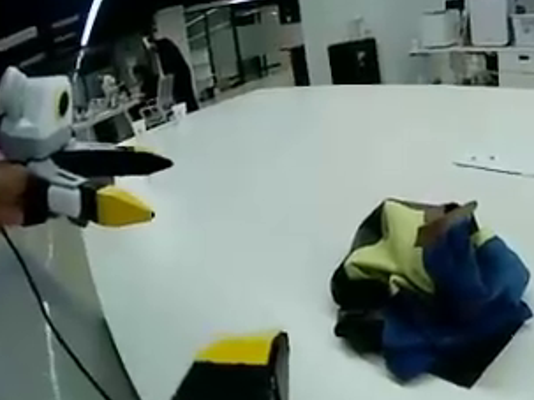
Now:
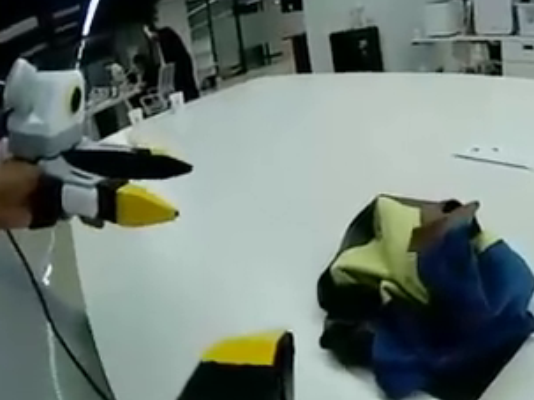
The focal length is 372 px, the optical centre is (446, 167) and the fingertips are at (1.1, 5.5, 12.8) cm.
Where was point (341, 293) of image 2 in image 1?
[353, 287]
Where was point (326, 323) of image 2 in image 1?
[340, 314]
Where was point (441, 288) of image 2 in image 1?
[444, 278]
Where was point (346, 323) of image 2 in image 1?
[357, 313]
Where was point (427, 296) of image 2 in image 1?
[432, 286]
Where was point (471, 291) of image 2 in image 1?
[470, 280]
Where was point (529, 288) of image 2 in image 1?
[522, 279]
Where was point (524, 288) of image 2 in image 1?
[517, 279]
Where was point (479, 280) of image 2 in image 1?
[478, 271]
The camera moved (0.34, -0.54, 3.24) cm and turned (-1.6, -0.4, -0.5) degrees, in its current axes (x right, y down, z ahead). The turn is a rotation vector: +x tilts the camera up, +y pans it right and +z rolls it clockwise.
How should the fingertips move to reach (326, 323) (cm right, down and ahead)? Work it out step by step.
Same point in image 1: (340, 314)
Lens distortion: too large to triangulate
Depth ≈ 27.6 cm
Right of the camera ≈ -9.8 cm
Down from the camera ≈ 12.8 cm
From the fingertips = (right, down, depth) − fingertips = (-9.8, 12.8, 27.6) − (1.1, 5.5, 12.8) = (-10.9, 7.3, 14.8) cm
Is that point where the fingertips would close? no
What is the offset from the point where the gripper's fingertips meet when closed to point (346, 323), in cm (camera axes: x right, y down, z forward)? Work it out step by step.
Same point in image 1: (357, 313)
Lens distortion: too large to triangulate
Depth ≈ 26.6 cm
Right of the camera ≈ -7.8 cm
Down from the camera ≈ 12.2 cm
From the fingertips = (right, down, depth) − fingertips = (-7.8, 12.2, 26.6) − (1.1, 5.5, 12.8) = (-8.9, 6.7, 13.8) cm
Is that point where the fingertips would close? no
